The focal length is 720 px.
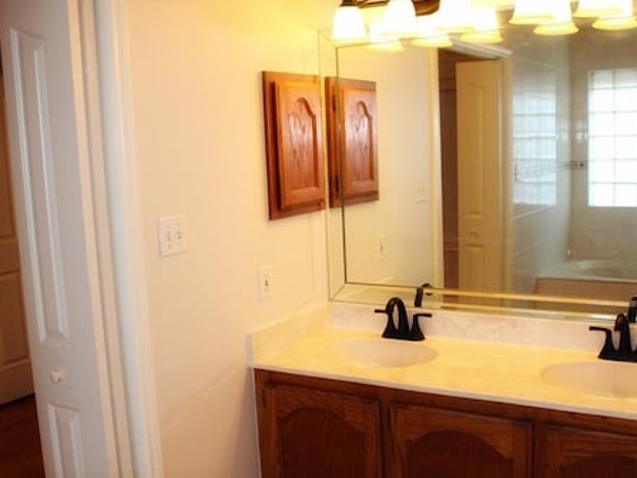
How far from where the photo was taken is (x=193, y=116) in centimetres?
212

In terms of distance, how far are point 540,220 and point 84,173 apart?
145cm

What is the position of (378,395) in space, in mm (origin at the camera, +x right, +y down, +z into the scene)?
(184, 482, 2210)

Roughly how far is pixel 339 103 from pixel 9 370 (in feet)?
9.36

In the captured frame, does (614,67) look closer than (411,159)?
Yes

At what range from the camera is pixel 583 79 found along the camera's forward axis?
2256mm

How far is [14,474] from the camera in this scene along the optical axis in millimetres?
3368

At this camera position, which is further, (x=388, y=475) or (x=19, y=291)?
(x=19, y=291)

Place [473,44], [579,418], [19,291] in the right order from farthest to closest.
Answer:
[19,291]
[473,44]
[579,418]

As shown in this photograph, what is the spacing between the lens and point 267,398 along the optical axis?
2.42 meters

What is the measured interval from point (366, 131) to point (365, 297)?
0.62 meters

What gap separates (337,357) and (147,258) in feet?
2.70

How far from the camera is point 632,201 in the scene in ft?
7.35

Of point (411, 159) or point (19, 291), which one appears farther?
point (19, 291)

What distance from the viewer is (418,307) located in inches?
103

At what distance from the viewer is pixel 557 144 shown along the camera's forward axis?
231 centimetres

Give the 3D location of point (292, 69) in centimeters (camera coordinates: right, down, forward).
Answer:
(-9, -60, 255)

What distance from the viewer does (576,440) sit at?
192 centimetres

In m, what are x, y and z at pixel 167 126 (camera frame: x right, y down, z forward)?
(-0.42, -0.31, 2.03)

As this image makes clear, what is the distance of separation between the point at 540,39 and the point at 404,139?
591 mm

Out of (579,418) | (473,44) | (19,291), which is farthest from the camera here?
(19,291)

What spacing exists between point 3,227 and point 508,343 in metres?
3.14

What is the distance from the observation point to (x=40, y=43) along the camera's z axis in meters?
1.89
